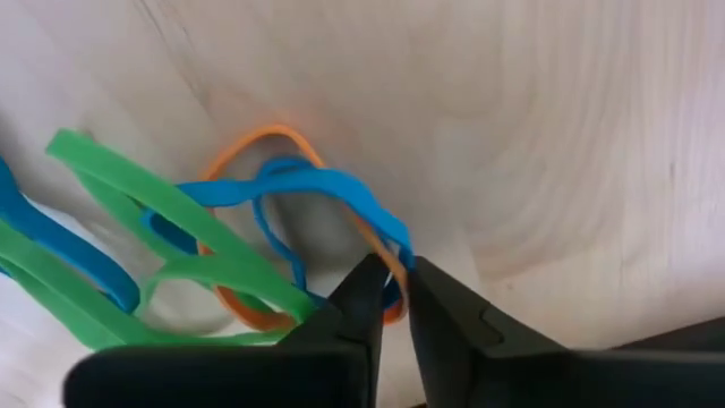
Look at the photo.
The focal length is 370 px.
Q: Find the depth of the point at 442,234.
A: 107 mm
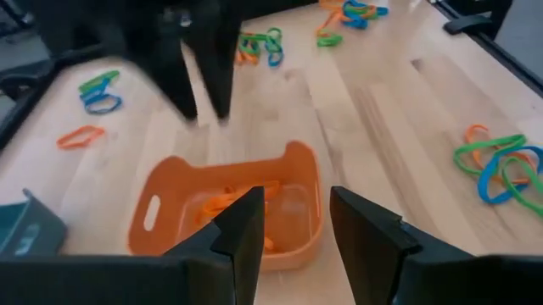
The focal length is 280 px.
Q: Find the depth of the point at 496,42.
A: 357 mm
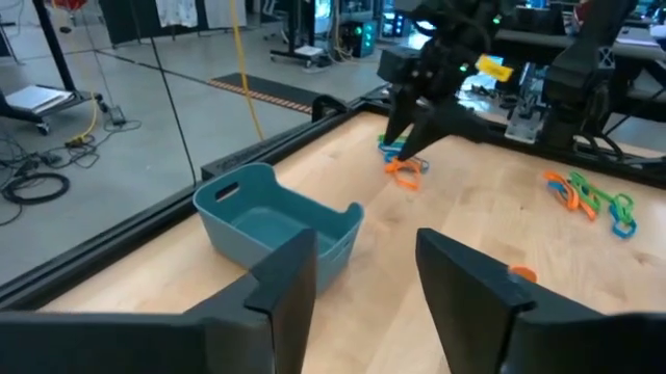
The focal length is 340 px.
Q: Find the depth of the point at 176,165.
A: 2170 mm
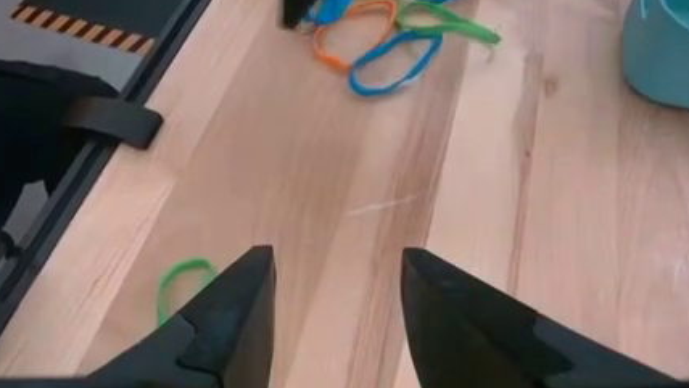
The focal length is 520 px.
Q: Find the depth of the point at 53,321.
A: 237 mm
